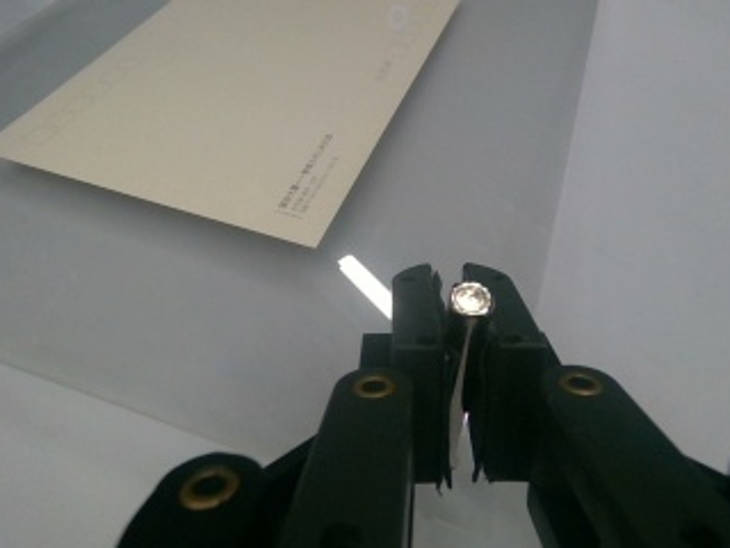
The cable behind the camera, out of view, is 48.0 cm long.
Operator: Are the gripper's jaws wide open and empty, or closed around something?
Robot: Closed around something
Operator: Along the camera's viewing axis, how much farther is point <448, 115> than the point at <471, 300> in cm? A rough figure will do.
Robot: 13
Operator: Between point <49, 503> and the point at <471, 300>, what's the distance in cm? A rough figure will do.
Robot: 12
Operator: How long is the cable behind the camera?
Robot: The cable behind the camera is 48.0 cm long.
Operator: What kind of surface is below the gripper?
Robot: It is a smooth, pale grey surface that looks slightly shiny.
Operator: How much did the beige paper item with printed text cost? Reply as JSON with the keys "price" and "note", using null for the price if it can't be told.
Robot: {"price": null, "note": "The price can't be told from the photo."}
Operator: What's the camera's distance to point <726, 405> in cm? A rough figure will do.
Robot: 14
